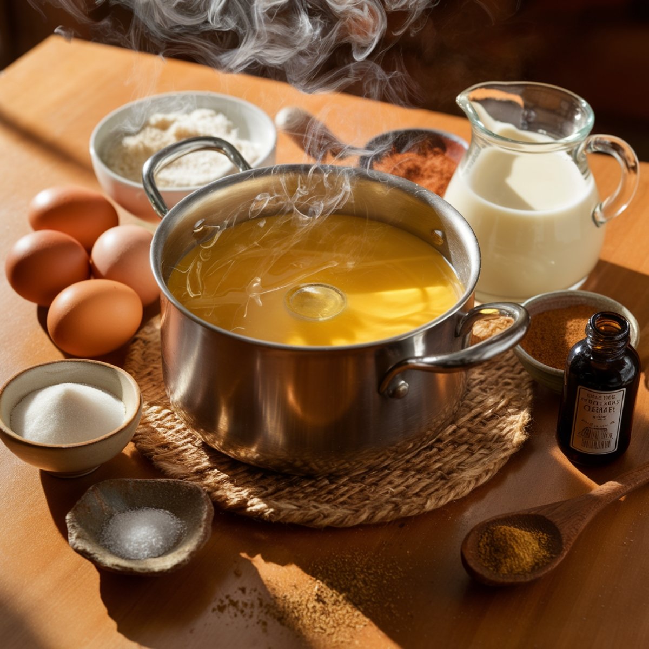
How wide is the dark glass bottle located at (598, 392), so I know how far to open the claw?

4.3 cm

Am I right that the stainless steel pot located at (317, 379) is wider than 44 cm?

nope

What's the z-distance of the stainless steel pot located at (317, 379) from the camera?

69.3 cm

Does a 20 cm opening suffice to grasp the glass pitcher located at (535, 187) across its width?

yep

